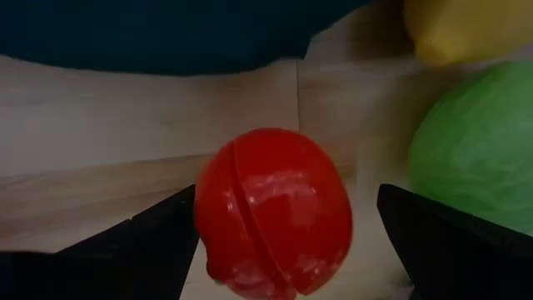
Which is farther from the fingertips of the gripper in this image, the red toy located at (x=272, y=212) or the light green toy located at (x=470, y=153)?
1. the red toy
2. the light green toy
2
Is the yellow toy located at (x=463, y=30) within 20 cm of the gripper's fingertips, taking the shortest straight path?
1. No
2. Yes
2
